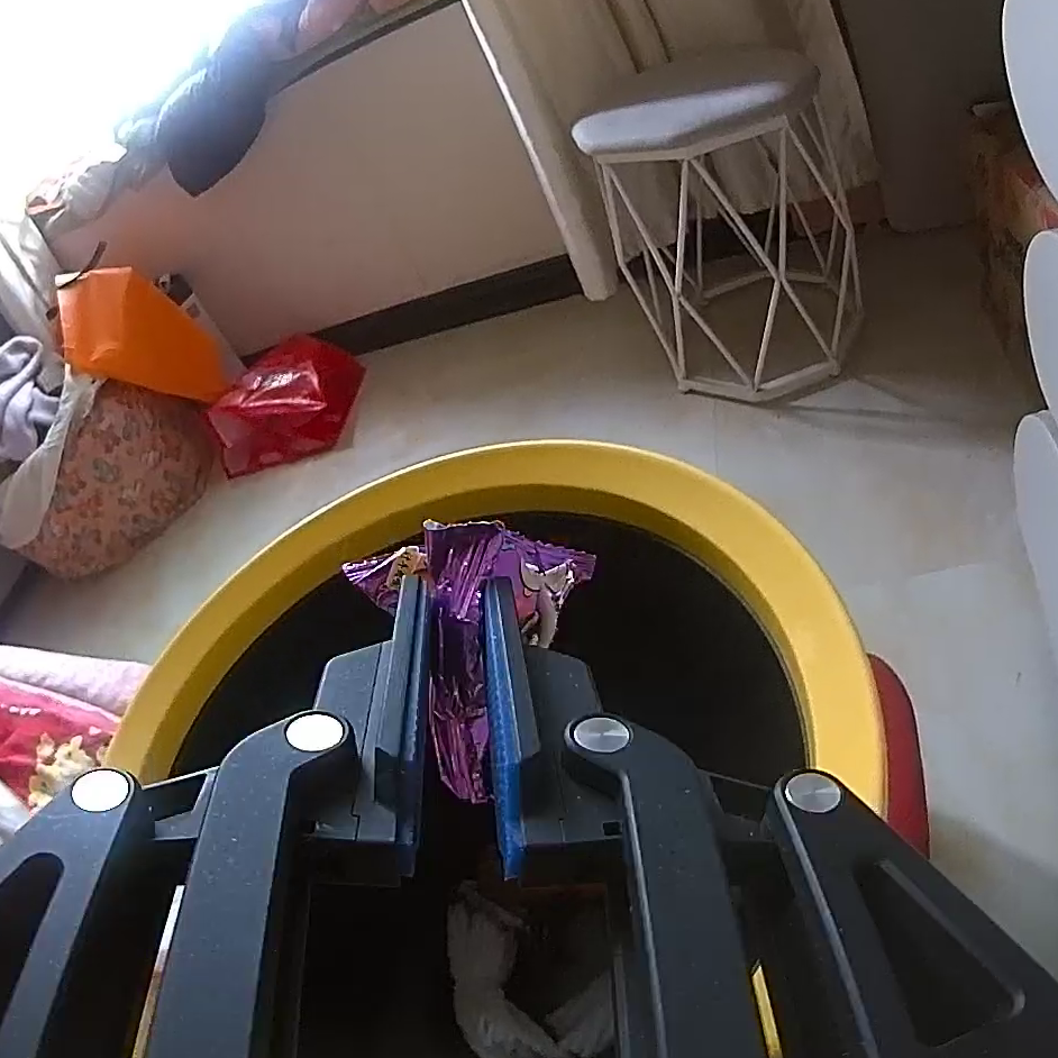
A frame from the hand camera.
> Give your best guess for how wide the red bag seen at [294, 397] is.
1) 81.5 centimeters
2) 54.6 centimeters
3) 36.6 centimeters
3)
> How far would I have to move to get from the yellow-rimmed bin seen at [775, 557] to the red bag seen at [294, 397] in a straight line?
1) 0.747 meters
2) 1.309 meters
2)
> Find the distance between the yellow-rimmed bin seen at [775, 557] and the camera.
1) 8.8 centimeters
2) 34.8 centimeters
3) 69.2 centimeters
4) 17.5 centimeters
4)
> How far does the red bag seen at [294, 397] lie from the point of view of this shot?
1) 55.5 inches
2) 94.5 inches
1)
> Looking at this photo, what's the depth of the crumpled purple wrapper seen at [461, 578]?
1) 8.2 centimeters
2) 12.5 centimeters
2)
